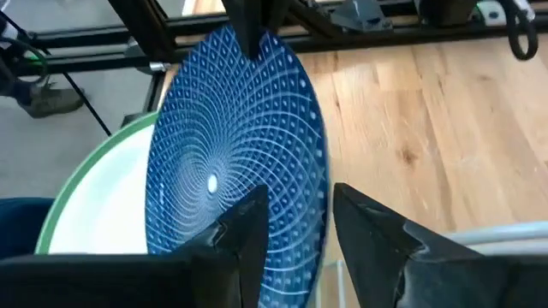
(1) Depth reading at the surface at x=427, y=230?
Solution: I'd estimate 6.8 cm.
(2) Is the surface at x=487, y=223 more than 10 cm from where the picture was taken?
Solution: Yes
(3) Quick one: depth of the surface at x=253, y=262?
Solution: Looks like 7.4 cm.
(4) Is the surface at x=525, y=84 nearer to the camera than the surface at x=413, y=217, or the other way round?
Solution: The surface at x=413, y=217 is the nearer one.
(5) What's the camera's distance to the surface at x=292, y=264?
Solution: 12.3 cm, roughly.
